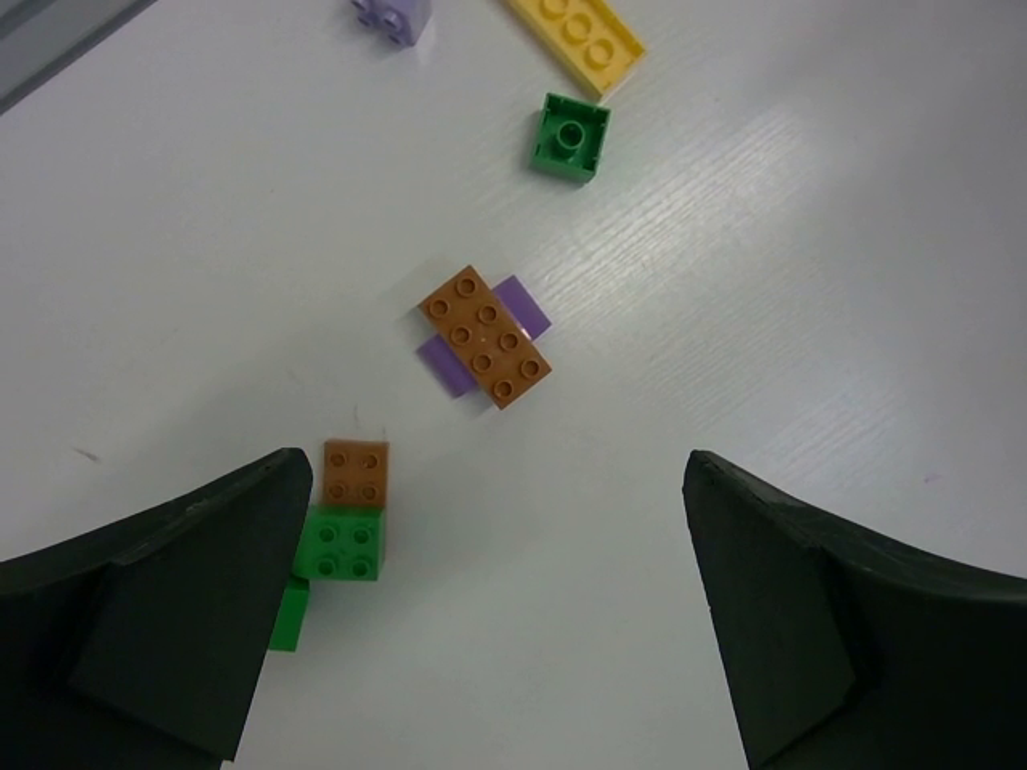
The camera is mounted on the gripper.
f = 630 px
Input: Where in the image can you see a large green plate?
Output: I'd need a view that shows the large green plate, and this one doesn't.
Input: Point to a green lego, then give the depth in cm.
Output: 572,135, 30.3 cm
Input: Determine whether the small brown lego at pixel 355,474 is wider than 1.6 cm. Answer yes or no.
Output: Yes
